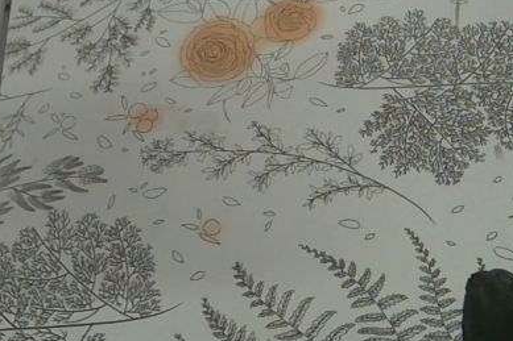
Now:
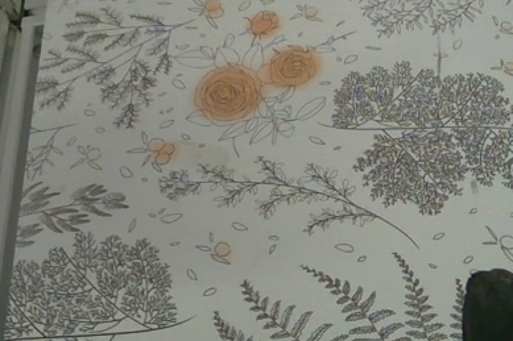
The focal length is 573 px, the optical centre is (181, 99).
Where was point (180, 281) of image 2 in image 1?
[164, 264]
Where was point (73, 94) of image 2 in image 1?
[46, 56]
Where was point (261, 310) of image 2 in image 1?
[256, 296]
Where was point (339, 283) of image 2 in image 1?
[344, 265]
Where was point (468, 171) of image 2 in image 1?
[492, 134]
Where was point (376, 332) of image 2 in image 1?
[386, 320]
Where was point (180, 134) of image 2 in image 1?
[163, 99]
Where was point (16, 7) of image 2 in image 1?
out of view
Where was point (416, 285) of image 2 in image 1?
[431, 265]
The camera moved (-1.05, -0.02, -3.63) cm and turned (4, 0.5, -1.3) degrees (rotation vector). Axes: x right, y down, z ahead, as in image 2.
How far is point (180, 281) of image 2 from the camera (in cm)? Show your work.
Match in image 1: (164, 264)
Lens distortion: small
Without the rotation = (164, 264) rotated by (-4, -0.5, 1.3) degrees = (154, 308)
Parallax in y = 308 − 281 = 27 px
Pixels from centre = 308 − 99 = 209 px
Depth = (focal length × move down − pixels from centre × move ahead) ÷ parallax = (573 × (-0.02) − 209 × (-3.63)) ÷ 27 = (-11.46 − (-758.67)) ÷ 27 = 747.21 ÷ 27 = 27.7 cm
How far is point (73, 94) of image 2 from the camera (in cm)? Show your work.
Match in image 1: (46, 56)
Lens distortion: small
Without the rotation = (46, 56) rotated by (-4, -0.5, 1.3) degrees = (42, 93)
Parallax in x = 42 − 73 = -31 px
Pixels from centre = 42 − 181 = -139 px
Depth = (focal length × move right − pixels from centre × move ahead) ÷ parallax = (573 × (-1.05) − (-139) × (-3.63)) ÷ (-31) = (-601.65 − 504.57) ÷ (-31) = -1106.22 ÷ (-31) = 35.7 cm
